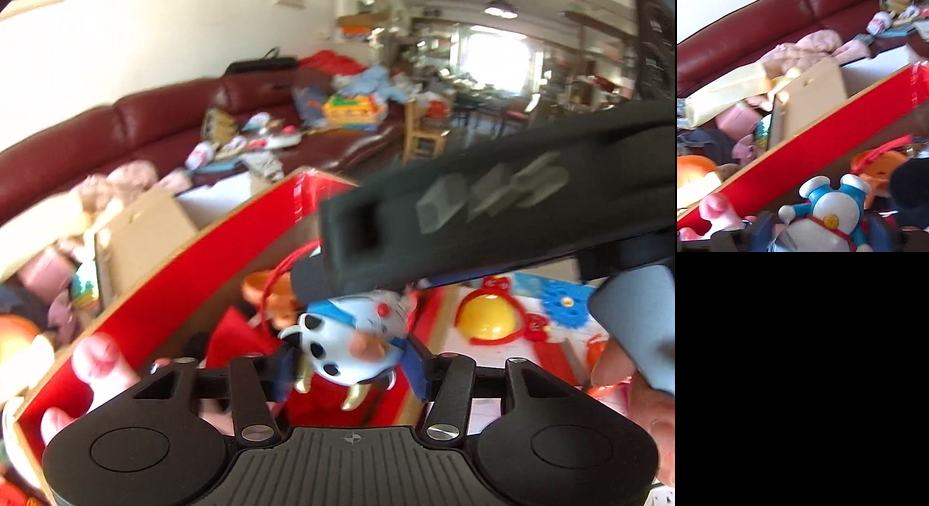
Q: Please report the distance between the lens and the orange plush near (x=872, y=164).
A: 0.39 m
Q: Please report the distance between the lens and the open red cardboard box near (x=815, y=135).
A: 0.40 m
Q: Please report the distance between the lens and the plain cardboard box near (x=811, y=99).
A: 0.79 m
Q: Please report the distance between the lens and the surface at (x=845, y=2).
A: 1.48 m
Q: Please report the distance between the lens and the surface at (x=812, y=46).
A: 1.32 m
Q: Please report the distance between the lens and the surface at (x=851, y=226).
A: 0.12 m
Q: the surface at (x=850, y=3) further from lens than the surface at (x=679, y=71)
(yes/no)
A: yes
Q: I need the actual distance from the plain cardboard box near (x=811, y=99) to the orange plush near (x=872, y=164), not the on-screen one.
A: 0.43 m
